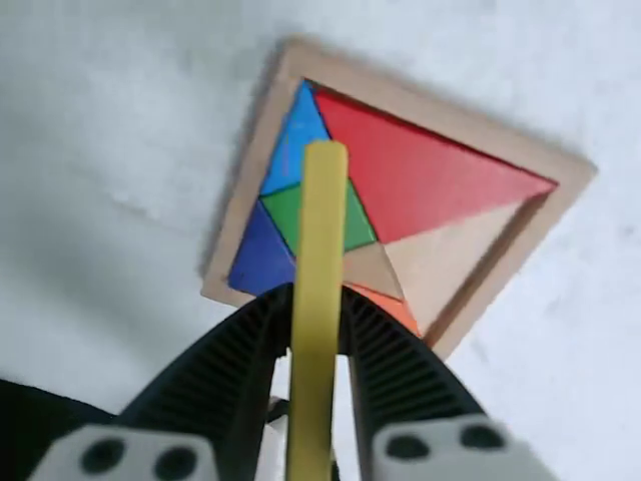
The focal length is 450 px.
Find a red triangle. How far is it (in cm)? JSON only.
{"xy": [419, 180], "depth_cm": 16.7}
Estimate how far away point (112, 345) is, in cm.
23.5
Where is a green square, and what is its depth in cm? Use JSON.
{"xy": [281, 204], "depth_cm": 17.4}
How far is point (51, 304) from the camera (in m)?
0.223
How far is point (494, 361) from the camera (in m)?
0.222
